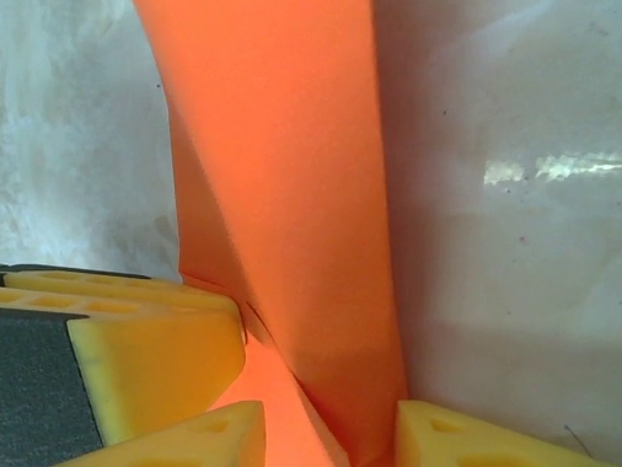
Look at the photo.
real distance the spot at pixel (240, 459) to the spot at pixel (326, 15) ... 8 centimetres
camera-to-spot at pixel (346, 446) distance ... 10 centimetres
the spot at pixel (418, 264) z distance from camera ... 9 centimetres
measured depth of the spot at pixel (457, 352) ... 9 centimetres
